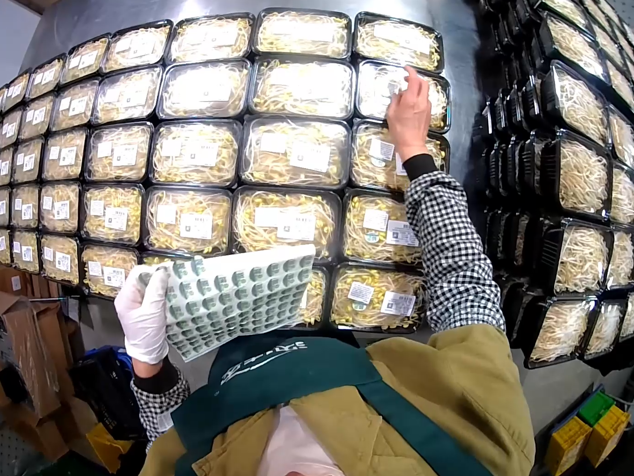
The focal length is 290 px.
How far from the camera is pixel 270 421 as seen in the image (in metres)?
0.23

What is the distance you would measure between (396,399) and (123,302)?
0.989ft

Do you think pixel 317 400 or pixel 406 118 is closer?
pixel 317 400

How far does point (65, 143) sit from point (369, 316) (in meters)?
0.77

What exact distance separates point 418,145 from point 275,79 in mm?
272

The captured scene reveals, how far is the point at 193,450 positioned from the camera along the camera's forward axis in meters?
0.21

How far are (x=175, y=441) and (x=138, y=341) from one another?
0.12m

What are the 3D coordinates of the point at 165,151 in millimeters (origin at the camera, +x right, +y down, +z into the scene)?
(-275, -163, 453)

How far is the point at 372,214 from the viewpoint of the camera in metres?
0.47

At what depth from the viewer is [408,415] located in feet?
0.69

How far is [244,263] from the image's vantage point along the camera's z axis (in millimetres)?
308

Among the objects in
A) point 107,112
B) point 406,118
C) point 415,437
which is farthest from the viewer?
point 107,112

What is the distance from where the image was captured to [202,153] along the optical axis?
1.491ft

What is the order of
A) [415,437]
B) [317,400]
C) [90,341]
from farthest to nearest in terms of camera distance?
[90,341] → [317,400] → [415,437]

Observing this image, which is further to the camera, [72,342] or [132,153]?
[72,342]

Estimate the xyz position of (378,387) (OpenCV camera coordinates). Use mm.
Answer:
(66, 153, 260)

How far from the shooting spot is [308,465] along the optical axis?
0.16 metres

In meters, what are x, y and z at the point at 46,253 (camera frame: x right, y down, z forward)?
(-0.667, 0.028, 0.463)

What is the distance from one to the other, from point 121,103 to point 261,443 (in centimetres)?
62.6

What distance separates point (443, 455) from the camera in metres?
0.15

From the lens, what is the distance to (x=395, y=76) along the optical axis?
17.87 inches

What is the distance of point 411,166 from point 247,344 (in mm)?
450

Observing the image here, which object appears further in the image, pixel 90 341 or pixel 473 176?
pixel 90 341
